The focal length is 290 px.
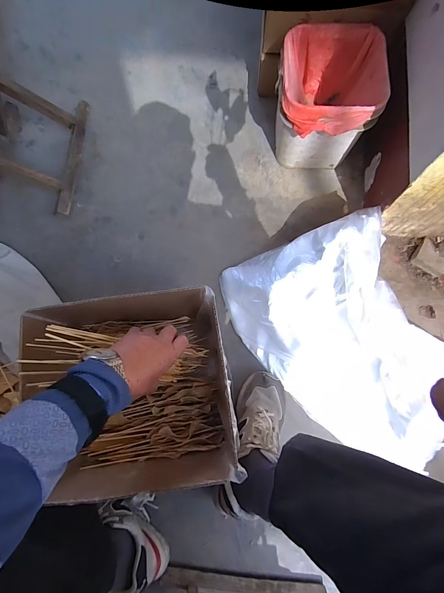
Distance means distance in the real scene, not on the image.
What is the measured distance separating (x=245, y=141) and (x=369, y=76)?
302mm

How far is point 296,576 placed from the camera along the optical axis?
1.847 feet

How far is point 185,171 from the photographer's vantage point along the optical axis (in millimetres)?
760

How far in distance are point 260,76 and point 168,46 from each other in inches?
12.81

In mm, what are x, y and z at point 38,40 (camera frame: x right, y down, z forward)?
(-533, -744, 850)

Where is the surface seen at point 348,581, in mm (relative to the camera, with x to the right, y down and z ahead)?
(136, 307, 314)

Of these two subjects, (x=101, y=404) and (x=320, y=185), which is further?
(x=320, y=185)

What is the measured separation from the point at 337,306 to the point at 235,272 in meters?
0.24

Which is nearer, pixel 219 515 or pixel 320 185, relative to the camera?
pixel 219 515

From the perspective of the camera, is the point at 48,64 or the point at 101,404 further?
the point at 48,64

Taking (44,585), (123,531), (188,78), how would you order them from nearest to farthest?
(44,585) < (123,531) < (188,78)

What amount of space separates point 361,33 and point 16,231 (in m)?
0.89

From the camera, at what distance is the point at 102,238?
0.72m

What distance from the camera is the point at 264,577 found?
563 millimetres

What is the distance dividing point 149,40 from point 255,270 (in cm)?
77.8

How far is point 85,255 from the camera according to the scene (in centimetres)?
70.9

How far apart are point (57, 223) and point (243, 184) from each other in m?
0.48

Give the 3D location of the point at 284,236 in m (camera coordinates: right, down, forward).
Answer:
(0.157, -0.149, 0.728)

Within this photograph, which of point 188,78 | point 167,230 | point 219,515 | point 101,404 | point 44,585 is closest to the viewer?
point 101,404

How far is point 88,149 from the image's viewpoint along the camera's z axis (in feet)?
2.53

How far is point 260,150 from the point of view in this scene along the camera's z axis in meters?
0.77

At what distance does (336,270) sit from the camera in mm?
623

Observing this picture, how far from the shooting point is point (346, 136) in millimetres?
634
